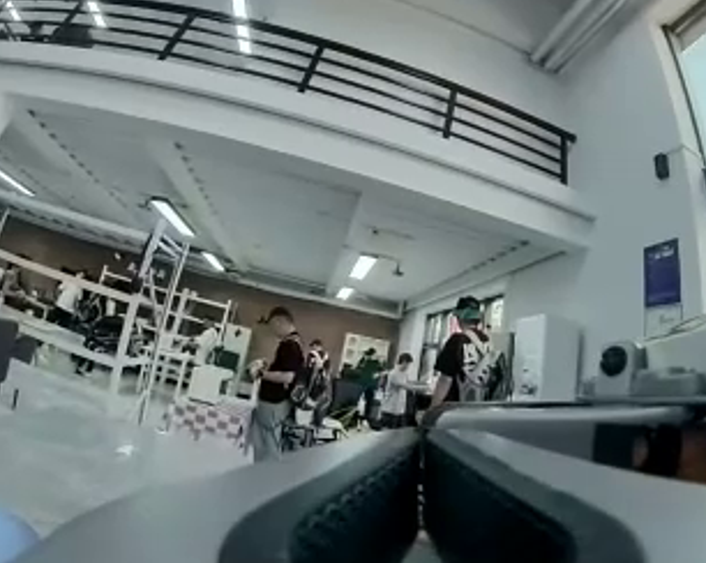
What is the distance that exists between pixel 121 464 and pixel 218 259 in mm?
5576

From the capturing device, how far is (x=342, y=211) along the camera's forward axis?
383.9 centimetres

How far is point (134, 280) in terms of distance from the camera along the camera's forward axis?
219.4cm

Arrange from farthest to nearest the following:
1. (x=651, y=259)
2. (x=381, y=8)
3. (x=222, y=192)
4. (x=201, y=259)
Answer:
(x=201, y=259) → (x=222, y=192) → (x=381, y=8) → (x=651, y=259)

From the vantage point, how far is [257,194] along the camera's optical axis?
152.88 inches

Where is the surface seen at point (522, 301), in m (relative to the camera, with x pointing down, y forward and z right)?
(0.236, 3.505, 1.839)

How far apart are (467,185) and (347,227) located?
6.412 ft

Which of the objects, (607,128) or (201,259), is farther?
(201,259)

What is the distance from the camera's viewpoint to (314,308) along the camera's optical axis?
5977 mm

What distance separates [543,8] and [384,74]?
2.582 metres

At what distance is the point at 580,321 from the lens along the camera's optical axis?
2.538 metres

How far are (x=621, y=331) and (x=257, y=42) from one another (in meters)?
3.801

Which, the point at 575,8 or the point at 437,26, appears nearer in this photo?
the point at 575,8

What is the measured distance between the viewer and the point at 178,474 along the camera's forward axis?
829mm

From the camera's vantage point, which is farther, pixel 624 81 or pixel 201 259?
pixel 201 259

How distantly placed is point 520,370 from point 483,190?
1530 millimetres

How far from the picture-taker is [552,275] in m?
3.043

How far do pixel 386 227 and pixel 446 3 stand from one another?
2.689 metres

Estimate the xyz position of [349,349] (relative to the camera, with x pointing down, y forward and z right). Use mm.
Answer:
(1162, 5947, -73)

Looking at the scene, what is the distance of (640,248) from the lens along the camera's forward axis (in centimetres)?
201.1

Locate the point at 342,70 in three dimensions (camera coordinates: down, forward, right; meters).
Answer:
(-1.877, 2.816, -0.145)

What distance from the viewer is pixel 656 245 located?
186.6cm

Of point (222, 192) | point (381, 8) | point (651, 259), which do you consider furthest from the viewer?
point (222, 192)
